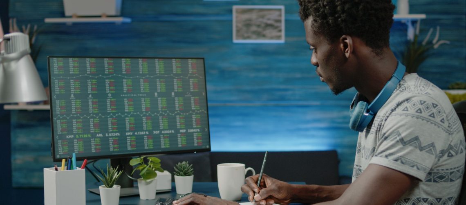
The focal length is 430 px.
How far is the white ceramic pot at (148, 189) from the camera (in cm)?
156.2
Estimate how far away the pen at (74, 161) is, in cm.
133.2
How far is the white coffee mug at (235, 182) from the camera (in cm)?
156.0
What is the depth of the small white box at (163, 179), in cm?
170.7
